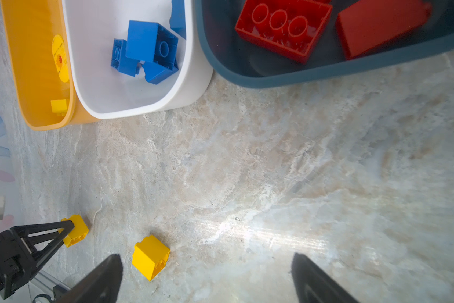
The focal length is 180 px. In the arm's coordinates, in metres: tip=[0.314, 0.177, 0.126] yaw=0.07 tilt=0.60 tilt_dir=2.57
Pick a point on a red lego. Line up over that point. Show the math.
Red lego: pixel (284, 26)
Spot straight below the gripper: (255, 199)
Error right in the image ≈ 0.025 m
Error up in the image ≈ 0.141 m
Image right, in the arm's axes = (cos(yaw), sin(yaw)) = (cos(0.07), sin(0.07)) = (0.998, 0.070)
Image up, in the arm's axes = (-sin(yaw), cos(yaw)) = (-0.070, 0.998)
Move = error right × image right + error up × image up = 0.025 × (0.998, 0.070) + 0.141 × (-0.070, 0.998) = (0.015, 0.142) m
New position = tip + move = (0.314, 0.177) + (0.015, 0.142) = (0.329, 0.319) m
Length of the move = √(0.015² + 0.142²) = 0.143 m
Lined up before the move (within 0.02 m)? 0.143 ≥ 0.02, so no
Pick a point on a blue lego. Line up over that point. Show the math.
Blue lego: pixel (126, 65)
Spot straight below the gripper: (255, 199)
Error right in the image ≈ -0.142 m
Error up in the image ≈ 0.139 m
Image right, in the arm's axes = (cos(yaw), sin(yaw)) = (cos(0.07), sin(0.07)) = (0.998, 0.070)
Image up, in the arm's axes = (-sin(yaw), cos(yaw)) = (-0.070, 0.998)
Move = error right × image right + error up × image up = -0.142 × (0.998, 0.070) + 0.139 × (-0.070, 0.998) = (-0.151, 0.129) m
New position = tip + move = (0.314, 0.177) + (-0.151, 0.129) = (0.163, 0.306) m
Length of the move = √((-0.151)² + 0.129²) = 0.199 m
Lined up before the move (within 0.02 m)? 0.199 ≥ 0.02, so no
